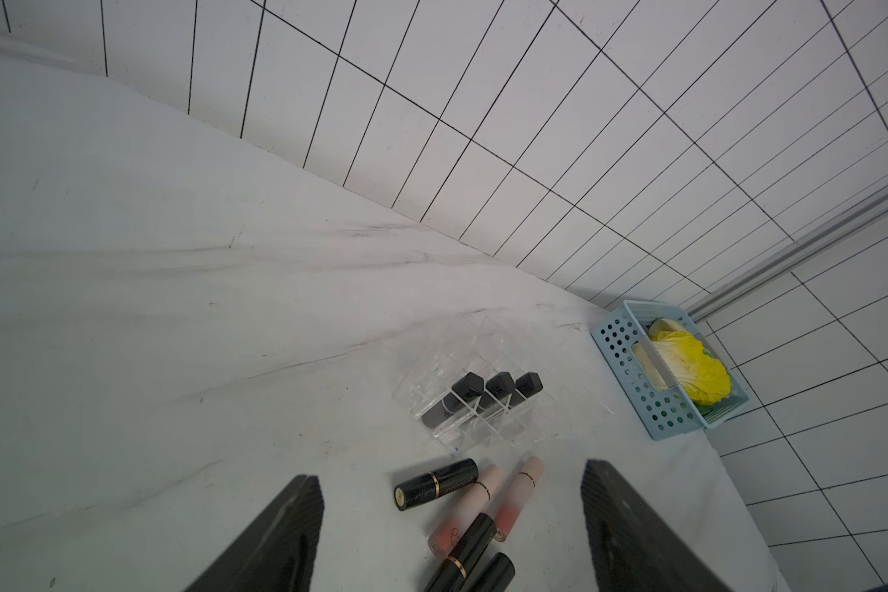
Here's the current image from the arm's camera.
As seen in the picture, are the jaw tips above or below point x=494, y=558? Above.
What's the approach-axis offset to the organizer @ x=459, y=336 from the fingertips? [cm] About 28.8 cm.
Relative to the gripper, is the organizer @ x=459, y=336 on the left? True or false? false
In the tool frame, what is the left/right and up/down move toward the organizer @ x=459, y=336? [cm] 3.5 cm right, then 14.3 cm down.
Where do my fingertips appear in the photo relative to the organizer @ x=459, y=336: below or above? Below.
